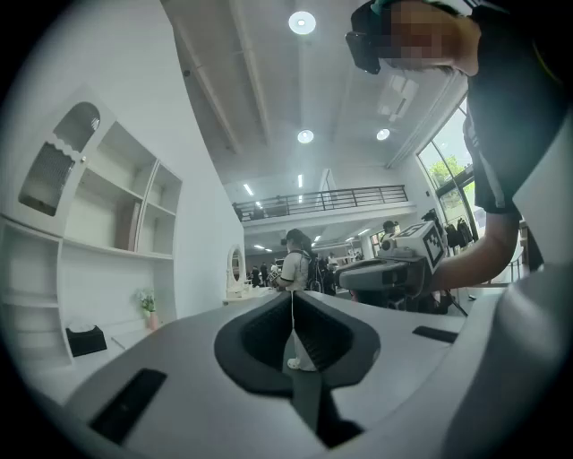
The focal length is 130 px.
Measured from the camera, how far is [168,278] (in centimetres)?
73.2

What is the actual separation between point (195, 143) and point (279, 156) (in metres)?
4.154

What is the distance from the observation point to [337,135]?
4.462 meters

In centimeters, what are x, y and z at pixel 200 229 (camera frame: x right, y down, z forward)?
(-98.2, 3.7, 137.0)

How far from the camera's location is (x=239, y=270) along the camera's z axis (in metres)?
2.499

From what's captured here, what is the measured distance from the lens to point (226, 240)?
2066 mm

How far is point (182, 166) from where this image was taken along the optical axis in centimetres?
111.6

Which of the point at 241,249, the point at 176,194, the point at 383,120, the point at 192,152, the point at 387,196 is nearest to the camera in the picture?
the point at 176,194

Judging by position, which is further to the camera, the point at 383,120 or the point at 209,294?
the point at 383,120

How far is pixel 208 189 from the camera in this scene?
5.392 ft

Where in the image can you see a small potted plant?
[145, 304]

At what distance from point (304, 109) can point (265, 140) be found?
179.5 cm

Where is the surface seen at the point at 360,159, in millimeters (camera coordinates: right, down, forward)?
(3225, -3034, 5301)

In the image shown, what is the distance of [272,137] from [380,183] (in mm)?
4958

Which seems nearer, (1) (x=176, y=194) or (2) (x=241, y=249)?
(1) (x=176, y=194)

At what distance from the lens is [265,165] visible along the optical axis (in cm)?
526.9

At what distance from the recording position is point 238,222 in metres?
2.813

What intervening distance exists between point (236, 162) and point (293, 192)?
8.856 feet
